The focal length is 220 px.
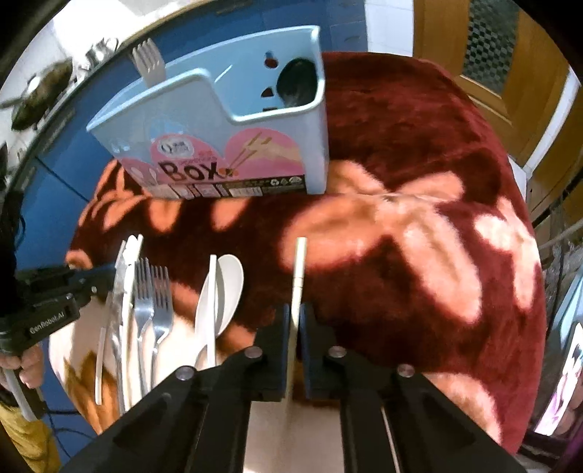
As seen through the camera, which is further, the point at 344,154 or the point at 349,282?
the point at 344,154

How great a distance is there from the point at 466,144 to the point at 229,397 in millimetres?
247

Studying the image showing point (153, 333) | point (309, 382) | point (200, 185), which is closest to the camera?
point (309, 382)

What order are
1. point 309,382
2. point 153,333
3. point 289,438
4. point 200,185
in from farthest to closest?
point 200,185 → point 153,333 → point 289,438 → point 309,382

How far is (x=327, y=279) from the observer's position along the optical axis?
0.426ft

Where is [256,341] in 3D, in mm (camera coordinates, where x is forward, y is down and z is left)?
(89, 38, 15)

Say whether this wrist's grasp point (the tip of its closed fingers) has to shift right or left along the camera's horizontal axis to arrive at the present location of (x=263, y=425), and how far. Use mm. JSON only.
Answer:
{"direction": "left", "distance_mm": 18}

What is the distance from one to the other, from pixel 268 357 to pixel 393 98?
264mm

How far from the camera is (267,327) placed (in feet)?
0.324

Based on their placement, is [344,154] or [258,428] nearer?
[258,428]

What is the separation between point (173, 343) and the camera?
0.134 metres

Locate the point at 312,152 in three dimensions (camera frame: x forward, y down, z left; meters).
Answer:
(0.130, -0.063, -0.013)

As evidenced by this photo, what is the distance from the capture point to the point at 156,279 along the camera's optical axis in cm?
15.3

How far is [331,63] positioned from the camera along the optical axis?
0.806 ft

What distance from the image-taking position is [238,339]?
126 mm

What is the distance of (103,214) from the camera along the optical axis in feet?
0.695

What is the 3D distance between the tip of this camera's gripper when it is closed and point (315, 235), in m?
0.051

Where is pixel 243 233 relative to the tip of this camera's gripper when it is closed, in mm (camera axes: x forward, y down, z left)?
(26, -50, 36)

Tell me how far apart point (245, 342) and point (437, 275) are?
0.123 m

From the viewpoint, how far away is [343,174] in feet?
0.586

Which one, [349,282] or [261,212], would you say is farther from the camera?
[261,212]

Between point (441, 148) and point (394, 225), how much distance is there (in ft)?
0.341

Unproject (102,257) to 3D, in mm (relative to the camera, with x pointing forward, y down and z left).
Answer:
(186, 6, 214)

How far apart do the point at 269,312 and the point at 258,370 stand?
0.183 feet

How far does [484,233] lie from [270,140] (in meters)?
0.159

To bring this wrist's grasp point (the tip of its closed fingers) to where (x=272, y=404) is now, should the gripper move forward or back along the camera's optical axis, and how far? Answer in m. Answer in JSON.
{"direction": "back", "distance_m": 0.022}

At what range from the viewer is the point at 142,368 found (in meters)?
0.131
